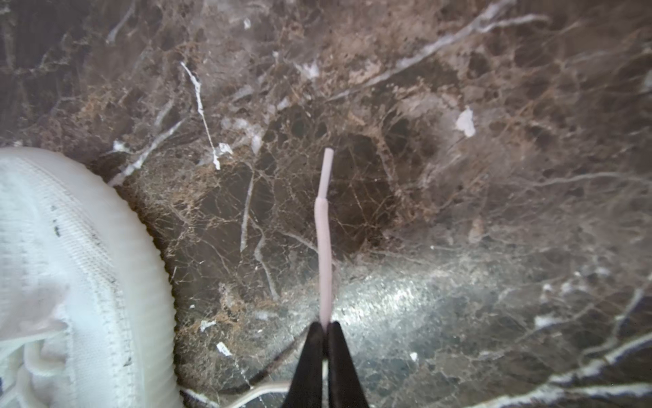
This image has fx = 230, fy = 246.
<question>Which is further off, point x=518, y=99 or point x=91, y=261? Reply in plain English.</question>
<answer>Point x=91, y=261 is the more distant one.</answer>
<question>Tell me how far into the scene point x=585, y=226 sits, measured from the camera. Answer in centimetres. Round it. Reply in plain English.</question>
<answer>10 cm from the camera.</answer>
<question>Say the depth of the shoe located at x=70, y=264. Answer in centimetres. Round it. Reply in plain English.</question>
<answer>About 12 cm.</answer>
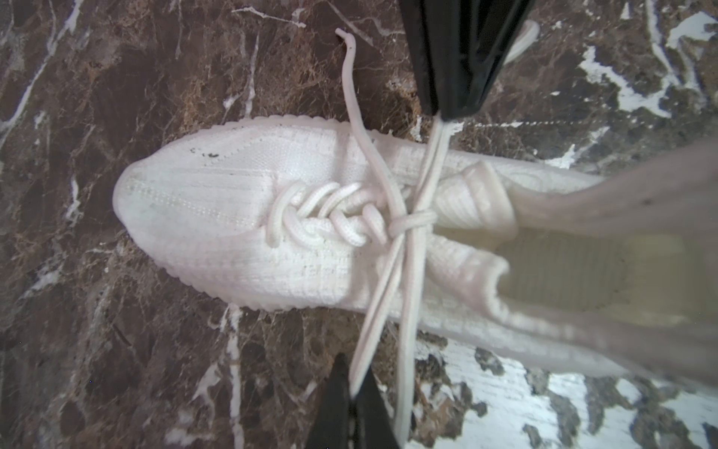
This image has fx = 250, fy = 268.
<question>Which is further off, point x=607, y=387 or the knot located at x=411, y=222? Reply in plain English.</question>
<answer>Point x=607, y=387 is the more distant one.</answer>
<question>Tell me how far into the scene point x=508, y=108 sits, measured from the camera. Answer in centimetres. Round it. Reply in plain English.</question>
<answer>14 cm from the camera.</answer>
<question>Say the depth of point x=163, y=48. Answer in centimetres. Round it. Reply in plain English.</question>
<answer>About 17 cm.</answer>
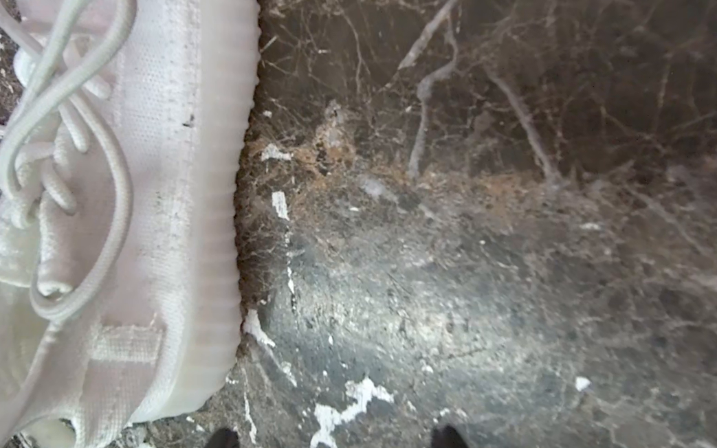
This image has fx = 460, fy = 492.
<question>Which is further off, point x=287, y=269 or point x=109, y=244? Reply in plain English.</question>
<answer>Point x=287, y=269 is the more distant one.</answer>
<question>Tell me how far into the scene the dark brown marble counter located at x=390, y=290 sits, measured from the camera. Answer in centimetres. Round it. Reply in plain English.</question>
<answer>18 cm from the camera.</answer>
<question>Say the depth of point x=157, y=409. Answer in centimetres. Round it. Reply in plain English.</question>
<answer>About 18 cm.</answer>
